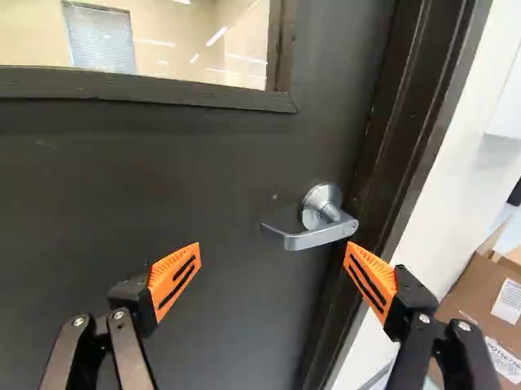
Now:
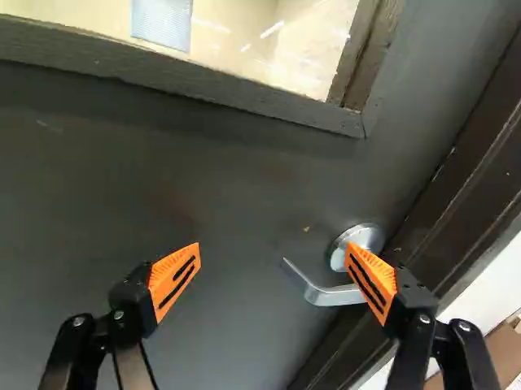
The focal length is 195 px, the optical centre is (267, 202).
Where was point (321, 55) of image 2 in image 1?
[248, 54]
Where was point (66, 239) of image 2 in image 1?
[73, 242]
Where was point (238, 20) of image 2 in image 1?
[177, 39]
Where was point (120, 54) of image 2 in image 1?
[95, 80]
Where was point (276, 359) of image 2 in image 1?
[283, 327]
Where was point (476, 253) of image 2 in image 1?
[406, 182]
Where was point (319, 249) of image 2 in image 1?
[291, 213]
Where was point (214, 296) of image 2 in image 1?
[213, 273]
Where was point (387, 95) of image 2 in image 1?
[307, 75]
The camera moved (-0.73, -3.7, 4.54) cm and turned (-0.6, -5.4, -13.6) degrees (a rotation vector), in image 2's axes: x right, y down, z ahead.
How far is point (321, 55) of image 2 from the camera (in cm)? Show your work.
Same point in image 1: (248, 54)
Lens distortion: small
Corrected for the turn = (248, 54) rotated by (0.6, 5.4, 13.6) degrees = (302, 52)
Shift in x = 302 - 321 = -19 px
Pixels from centre = 302 - 267 = 35 px
Depth = (focal length * move right - pixels from centre * move ahead) / shift = (195 * (-0.73) - 35 * 4.54) / (-19) = (-142.35 - 158.9) / (-19) = -301.25 / (-19) = 15.9 cm
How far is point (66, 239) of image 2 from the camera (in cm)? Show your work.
Same point in image 1: (73, 242)
Lens distortion: small
Corrected for the turn = (73, 242) rotated by (0.6, 5.4, 13.6) degrees = (103, 196)
Shift in y = 196 - 239 = -43 px
Pixels from centre = 196 - 202 = -6 px
Depth = (focal length * move down - pixels from centre * move ahead) / shift = (195 * (-3.7) - (-6) * 4.54) / (-43) = (-721.5 - (-27.24)) / (-43) = -694.26 / (-43) = 16.1 cm
